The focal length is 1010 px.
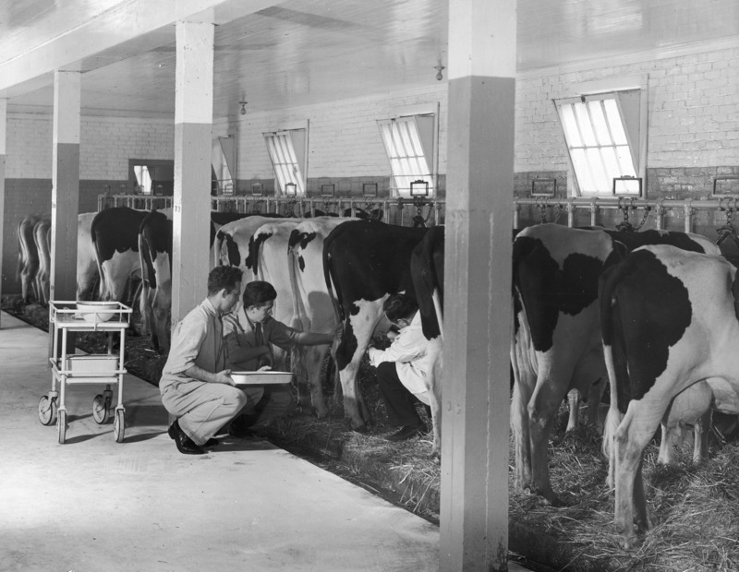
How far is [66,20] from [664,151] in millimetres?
6326

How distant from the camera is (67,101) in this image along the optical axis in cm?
998

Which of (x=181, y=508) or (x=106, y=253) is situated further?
(x=106, y=253)

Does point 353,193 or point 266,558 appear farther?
point 353,193

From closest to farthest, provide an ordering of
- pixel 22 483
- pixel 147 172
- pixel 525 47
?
pixel 22 483 < pixel 525 47 < pixel 147 172

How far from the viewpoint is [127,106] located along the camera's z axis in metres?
18.1

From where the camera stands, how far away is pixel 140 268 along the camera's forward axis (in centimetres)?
1201

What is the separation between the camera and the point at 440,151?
14.4 m

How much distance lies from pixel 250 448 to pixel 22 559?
232 centimetres

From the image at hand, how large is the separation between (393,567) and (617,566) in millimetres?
981

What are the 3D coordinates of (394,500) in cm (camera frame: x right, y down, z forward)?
(14, 122, 577)

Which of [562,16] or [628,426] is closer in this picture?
[628,426]

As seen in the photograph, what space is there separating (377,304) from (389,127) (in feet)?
27.8

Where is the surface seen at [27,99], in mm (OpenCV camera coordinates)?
(-5629, -3077, 16656)

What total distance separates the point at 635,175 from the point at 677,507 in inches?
286

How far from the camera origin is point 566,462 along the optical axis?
5809 mm

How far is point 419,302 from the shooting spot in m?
6.26

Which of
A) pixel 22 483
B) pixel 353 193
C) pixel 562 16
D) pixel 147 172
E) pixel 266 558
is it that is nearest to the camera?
pixel 266 558

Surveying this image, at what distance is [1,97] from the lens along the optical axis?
41.6ft

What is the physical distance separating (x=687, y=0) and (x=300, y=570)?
5941 mm

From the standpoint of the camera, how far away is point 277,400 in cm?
676

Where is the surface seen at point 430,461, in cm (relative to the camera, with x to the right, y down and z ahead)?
(36, 105, 604)

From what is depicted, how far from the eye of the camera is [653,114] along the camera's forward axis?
36.5 feet
